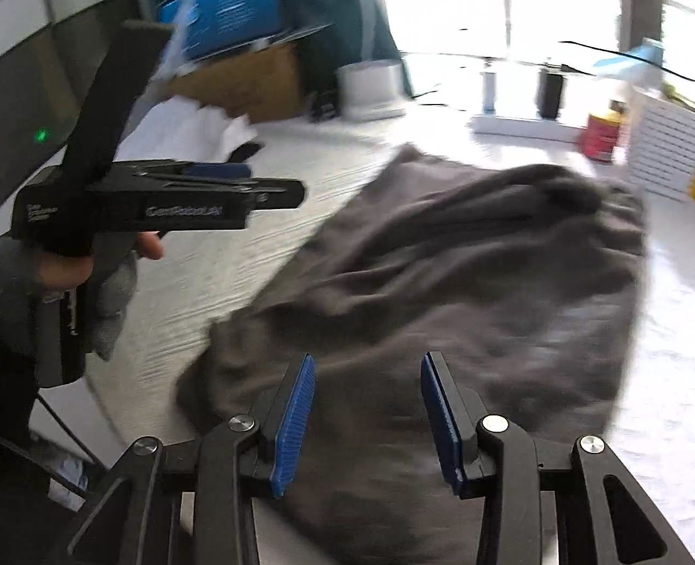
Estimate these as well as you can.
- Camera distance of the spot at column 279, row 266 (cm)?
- 28.1cm
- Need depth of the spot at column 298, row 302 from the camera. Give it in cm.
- 24.2cm
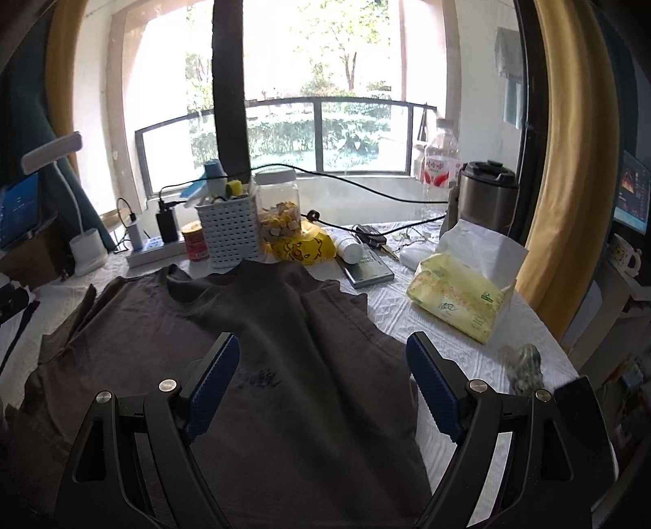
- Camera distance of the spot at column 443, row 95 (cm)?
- 144.5cm
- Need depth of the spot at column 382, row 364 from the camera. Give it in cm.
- 21.0cm
